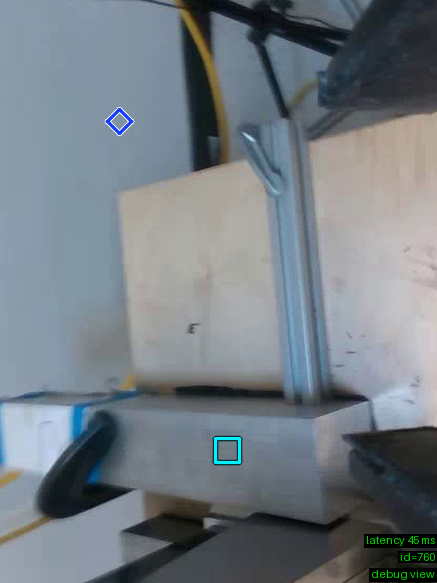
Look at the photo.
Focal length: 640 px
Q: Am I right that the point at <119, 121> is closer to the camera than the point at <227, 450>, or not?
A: Nope.
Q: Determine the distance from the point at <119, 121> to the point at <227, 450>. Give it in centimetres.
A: 94.5
